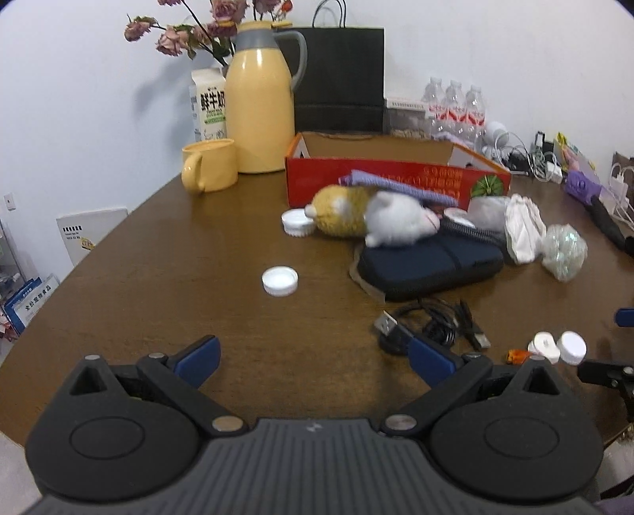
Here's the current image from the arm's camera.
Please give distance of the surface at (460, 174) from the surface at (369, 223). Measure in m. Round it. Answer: ~0.21m.
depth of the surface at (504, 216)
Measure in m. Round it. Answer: ~0.28m.
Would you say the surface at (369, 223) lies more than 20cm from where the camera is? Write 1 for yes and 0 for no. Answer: 1
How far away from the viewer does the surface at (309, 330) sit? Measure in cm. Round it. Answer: ~21cm.
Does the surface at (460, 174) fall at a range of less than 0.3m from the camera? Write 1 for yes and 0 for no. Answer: 0
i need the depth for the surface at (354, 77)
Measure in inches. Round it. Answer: ~23in.
